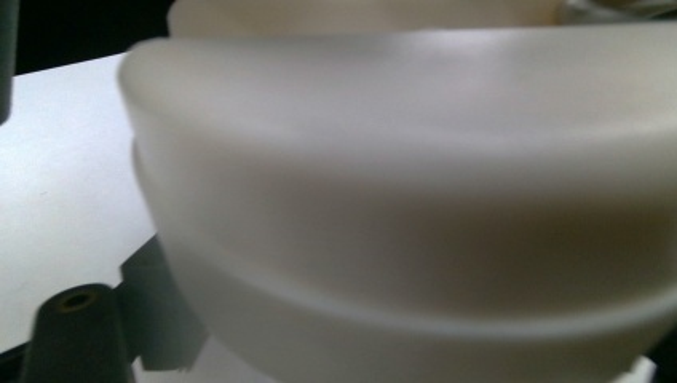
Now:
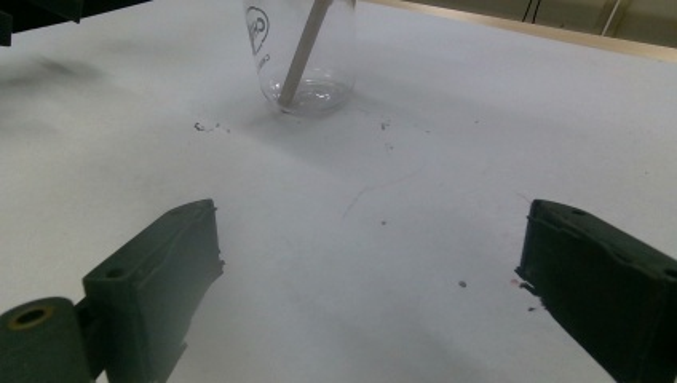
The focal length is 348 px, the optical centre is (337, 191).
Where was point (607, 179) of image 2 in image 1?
out of view
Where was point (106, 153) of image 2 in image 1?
out of view
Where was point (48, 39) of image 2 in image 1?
out of view
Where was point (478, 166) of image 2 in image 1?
out of view
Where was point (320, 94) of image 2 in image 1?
out of view
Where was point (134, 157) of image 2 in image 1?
out of view
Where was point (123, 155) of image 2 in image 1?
out of view
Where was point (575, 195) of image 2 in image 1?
out of view
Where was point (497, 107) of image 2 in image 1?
out of view
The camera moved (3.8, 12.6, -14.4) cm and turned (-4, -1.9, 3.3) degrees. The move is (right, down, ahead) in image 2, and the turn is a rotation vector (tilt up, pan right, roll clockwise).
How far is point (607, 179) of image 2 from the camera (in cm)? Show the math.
In image 1: out of view, so can't triangulate
Depth by eye ≈ 18.8 cm
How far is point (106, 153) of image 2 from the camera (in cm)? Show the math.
In image 1: out of view, so can't triangulate
Depth by eye ≈ 22.7 cm
